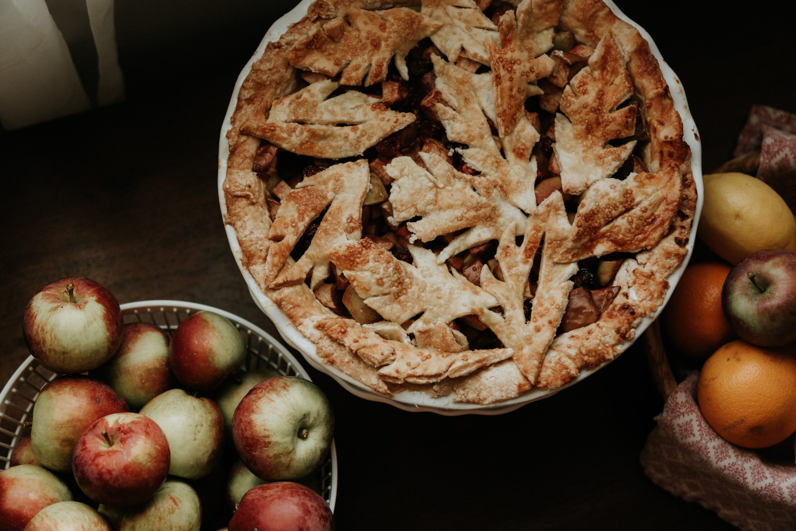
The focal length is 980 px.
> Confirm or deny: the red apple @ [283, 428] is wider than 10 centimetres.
no
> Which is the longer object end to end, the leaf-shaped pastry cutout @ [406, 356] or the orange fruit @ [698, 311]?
the leaf-shaped pastry cutout
